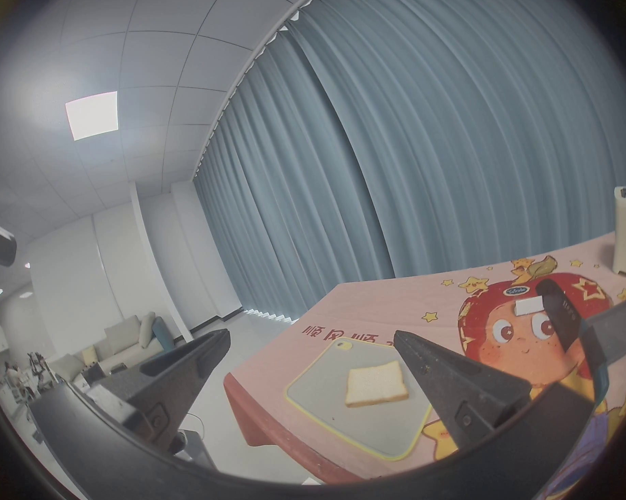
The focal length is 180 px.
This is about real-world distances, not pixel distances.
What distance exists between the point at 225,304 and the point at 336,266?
2.690 metres

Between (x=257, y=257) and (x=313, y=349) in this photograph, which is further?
(x=257, y=257)

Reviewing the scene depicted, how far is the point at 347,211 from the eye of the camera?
1.168 m

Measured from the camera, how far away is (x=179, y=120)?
4.861 ft

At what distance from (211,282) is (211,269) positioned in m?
0.244

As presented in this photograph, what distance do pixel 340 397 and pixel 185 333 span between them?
3.007 meters

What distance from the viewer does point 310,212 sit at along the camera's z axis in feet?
4.665

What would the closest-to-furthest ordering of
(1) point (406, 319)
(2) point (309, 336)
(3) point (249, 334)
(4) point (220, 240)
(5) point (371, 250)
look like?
(1) point (406, 319), (2) point (309, 336), (5) point (371, 250), (3) point (249, 334), (4) point (220, 240)

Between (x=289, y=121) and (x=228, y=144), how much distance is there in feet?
3.546

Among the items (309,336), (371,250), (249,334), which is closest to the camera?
(309,336)

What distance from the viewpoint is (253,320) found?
105.86 inches

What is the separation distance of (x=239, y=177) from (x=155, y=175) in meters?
1.828

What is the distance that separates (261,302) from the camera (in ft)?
8.568

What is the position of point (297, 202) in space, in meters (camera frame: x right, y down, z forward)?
(-0.133, -0.397, 1.448)

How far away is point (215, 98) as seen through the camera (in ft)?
4.798

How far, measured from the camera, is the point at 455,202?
0.749m

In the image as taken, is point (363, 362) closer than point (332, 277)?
Yes

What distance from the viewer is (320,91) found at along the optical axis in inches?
37.52

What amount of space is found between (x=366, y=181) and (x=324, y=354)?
3.064ft

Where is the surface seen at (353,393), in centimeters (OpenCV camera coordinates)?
(6.6, 23.6, 23.8)

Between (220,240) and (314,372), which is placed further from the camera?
(220,240)

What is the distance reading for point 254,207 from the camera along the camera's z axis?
1.857 metres

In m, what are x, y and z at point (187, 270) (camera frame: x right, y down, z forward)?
(-2.390, 0.408, 2.940)
